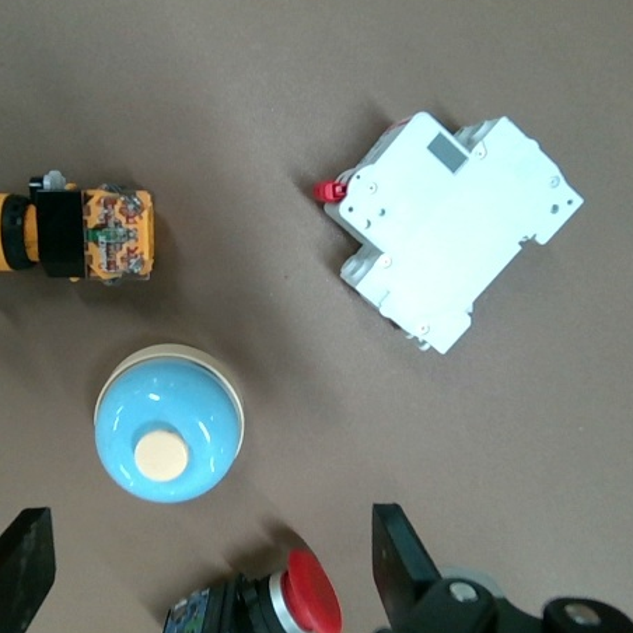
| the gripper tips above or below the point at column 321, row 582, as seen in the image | above |
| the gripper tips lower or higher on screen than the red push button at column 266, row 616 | higher |
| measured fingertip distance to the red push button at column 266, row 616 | 0.092 meters |
